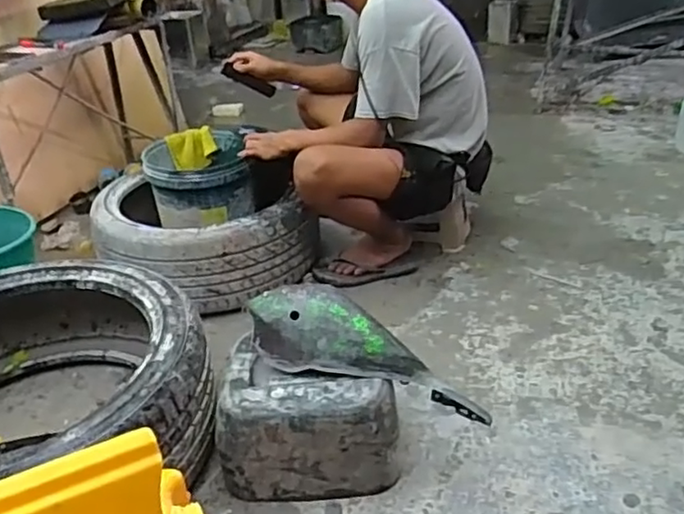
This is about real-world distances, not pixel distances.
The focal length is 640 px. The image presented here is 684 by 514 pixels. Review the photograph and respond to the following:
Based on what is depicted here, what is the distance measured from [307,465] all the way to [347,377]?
0.161m

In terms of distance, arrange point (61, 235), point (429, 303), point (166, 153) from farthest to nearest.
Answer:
point (61, 235), point (166, 153), point (429, 303)

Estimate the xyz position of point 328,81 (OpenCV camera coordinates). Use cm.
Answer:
(-4.1, -53.0, 194.5)

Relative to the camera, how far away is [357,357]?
3.588ft

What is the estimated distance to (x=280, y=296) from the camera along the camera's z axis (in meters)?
1.146

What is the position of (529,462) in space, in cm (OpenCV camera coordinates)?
(33.8, 37.1, 116.0)

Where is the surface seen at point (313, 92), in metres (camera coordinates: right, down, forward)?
(-0.088, -0.510, 1.994)

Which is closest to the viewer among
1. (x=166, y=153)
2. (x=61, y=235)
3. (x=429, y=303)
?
(x=429, y=303)

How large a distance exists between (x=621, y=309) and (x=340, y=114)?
0.971m

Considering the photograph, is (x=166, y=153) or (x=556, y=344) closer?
(x=556, y=344)

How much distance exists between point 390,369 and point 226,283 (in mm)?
628

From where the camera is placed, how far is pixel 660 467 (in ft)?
3.722

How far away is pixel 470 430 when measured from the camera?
123.5 cm

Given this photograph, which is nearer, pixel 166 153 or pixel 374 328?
pixel 374 328

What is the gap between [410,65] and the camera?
1.494 meters

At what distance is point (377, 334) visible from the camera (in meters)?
1.110

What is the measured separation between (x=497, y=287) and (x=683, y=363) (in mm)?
470

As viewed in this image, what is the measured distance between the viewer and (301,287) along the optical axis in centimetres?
116.2

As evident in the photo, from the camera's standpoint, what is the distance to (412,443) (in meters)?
1.224

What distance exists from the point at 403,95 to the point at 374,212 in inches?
11.69

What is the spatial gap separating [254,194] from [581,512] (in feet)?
3.625

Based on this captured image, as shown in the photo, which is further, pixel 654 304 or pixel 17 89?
pixel 17 89

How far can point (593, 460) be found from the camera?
1158mm
